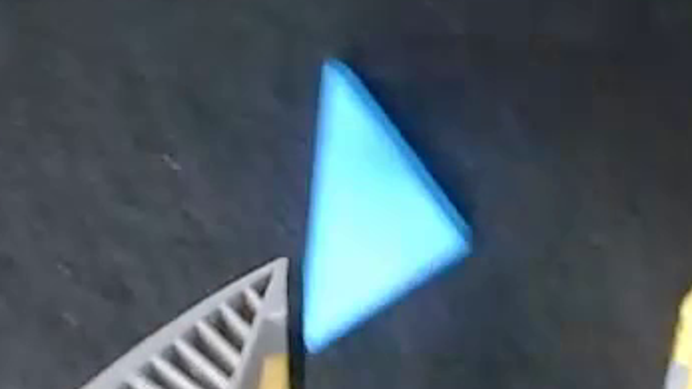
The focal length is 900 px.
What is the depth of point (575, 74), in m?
0.146
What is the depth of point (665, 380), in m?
0.156
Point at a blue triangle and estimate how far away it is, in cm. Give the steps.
Pixel: (383, 230)
Endpoints: (309, 205), (462, 219)
Size in the image = sqrt((462 - 309)^2 + (219 - 205)^2) = 154 px
Real size: about 2.5 cm
Distance from the camera = focal length * real size / size in the image = 900 * 2.5 / 154 = 14.6 cm
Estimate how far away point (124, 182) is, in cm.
15.7
